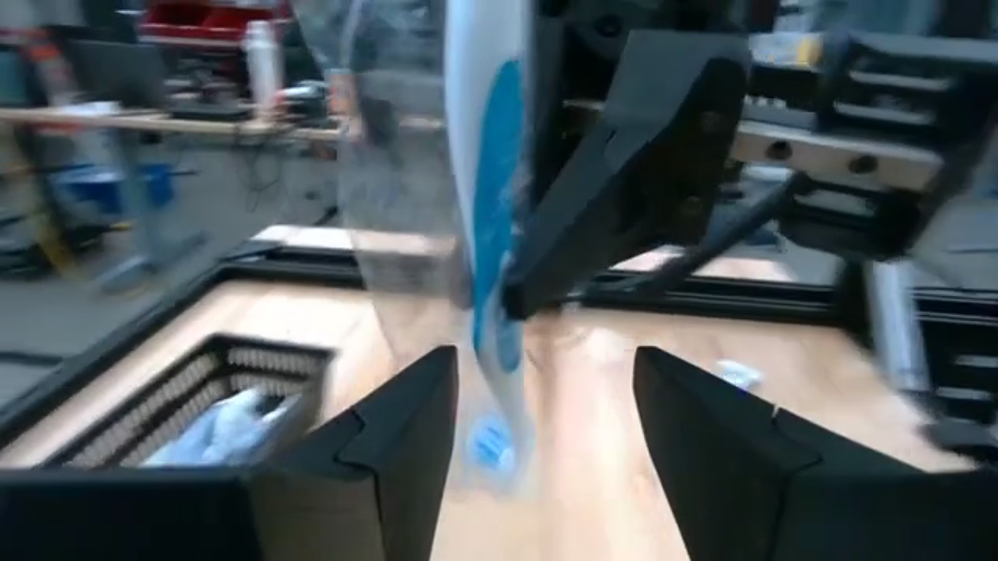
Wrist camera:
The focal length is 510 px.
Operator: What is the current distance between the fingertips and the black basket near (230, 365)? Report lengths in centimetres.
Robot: roughly 38.4 cm
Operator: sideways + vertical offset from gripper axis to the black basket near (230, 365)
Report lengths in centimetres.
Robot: 23.5 cm to the left and 14.7 cm down
